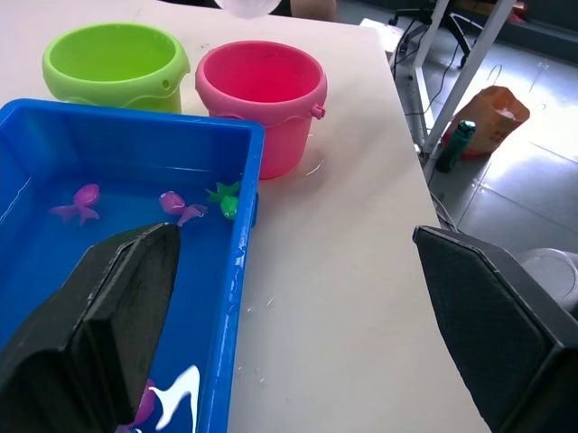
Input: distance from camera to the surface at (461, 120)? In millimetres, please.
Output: 1397
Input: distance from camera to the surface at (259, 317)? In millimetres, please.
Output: 249
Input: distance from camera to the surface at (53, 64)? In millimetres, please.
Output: 282
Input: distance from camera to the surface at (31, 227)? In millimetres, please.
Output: 265
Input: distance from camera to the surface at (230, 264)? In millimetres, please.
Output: 195
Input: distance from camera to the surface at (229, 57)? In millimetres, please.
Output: 326
